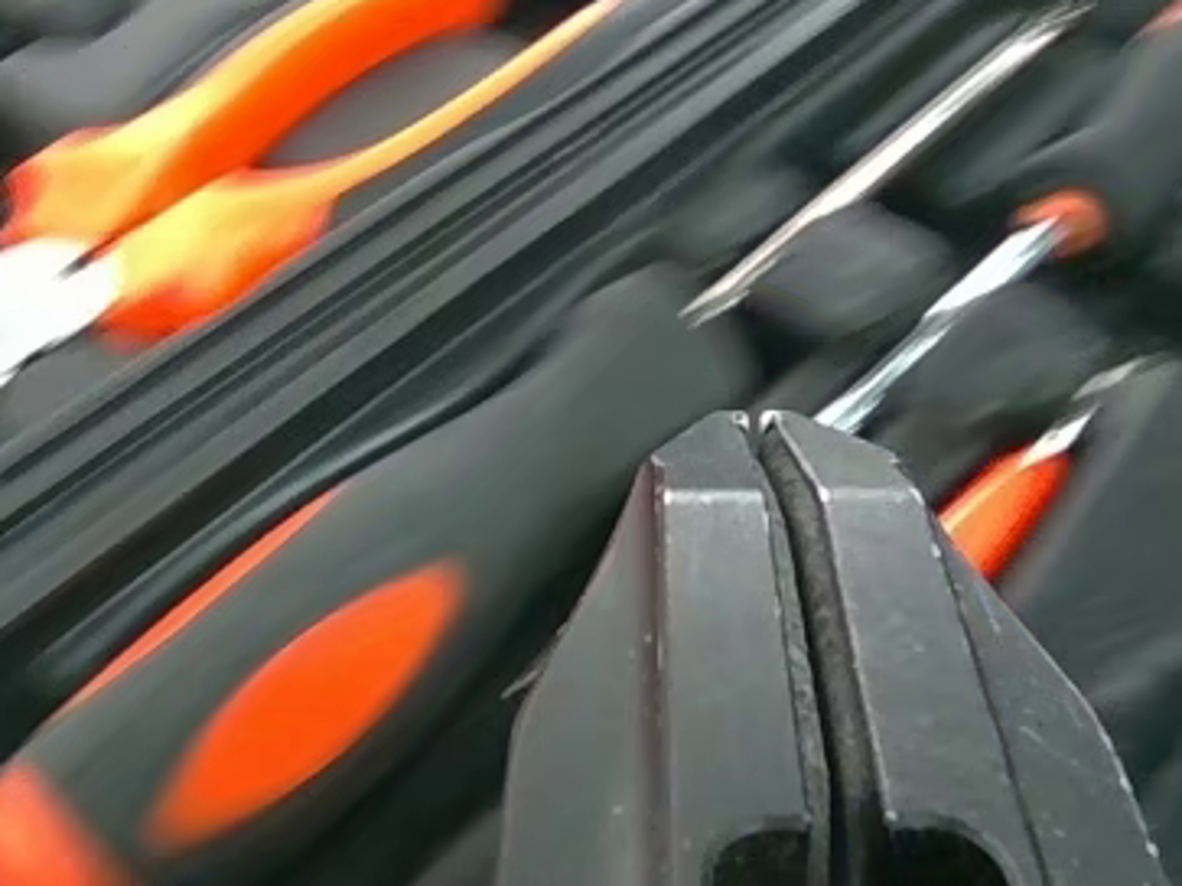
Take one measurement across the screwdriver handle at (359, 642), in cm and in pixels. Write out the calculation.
Actual size ≈ 2.6 cm
Edges: (270, 536), (432, 727)
Size in the image = √((432 − 270)² + (727 − 536)²) = 250 px
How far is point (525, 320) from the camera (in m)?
0.16
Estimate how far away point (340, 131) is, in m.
0.19
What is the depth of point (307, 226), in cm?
16.6
